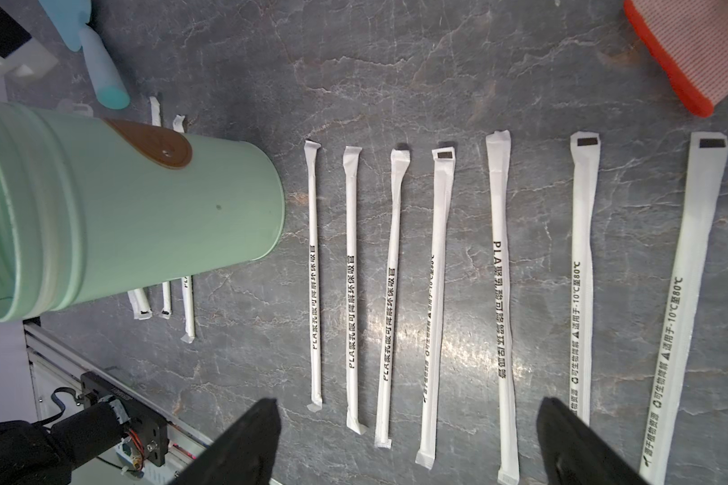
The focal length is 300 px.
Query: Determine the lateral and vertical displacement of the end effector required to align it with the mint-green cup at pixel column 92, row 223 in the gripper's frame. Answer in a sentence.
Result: In gripper coordinates, pointing the fingers straight at the mint-green cup at pixel column 92, row 223 calls for a shift of 6.3 inches left and 1.1 inches up.
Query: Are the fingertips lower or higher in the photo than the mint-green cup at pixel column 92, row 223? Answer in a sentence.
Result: In the photo, the fingertips appear lower than the mint-green cup at pixel column 92, row 223.
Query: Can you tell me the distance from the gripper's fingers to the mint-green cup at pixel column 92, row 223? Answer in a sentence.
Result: Measured from the fingertips, the mint-green cup at pixel column 92, row 223 is 7.1 inches away.
